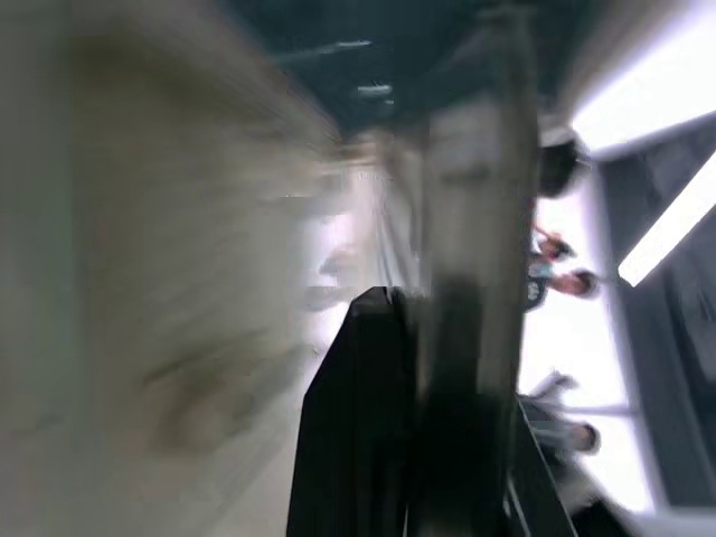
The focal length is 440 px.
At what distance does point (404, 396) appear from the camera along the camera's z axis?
0.207 ft

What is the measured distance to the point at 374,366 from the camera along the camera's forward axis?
0.066 meters
